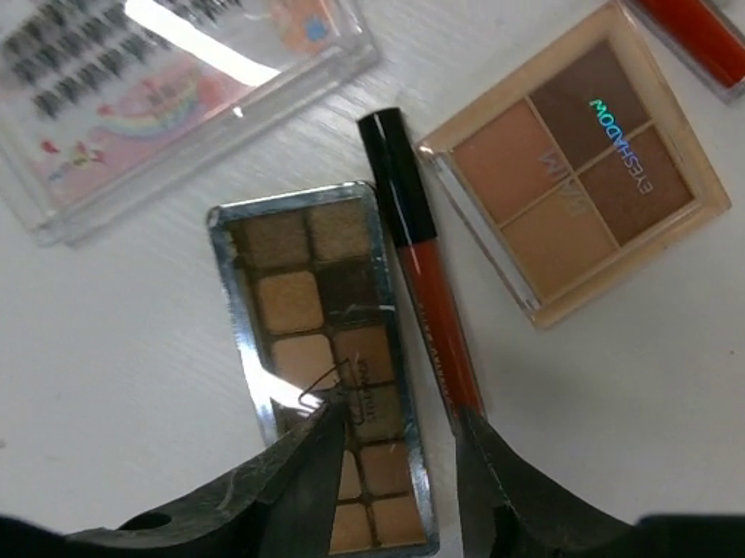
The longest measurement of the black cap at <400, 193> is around 3.8 cm.
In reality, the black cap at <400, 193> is 1.3 cm wide.
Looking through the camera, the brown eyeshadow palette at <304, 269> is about 17.9 cm away.
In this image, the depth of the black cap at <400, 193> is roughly 16.7 cm.
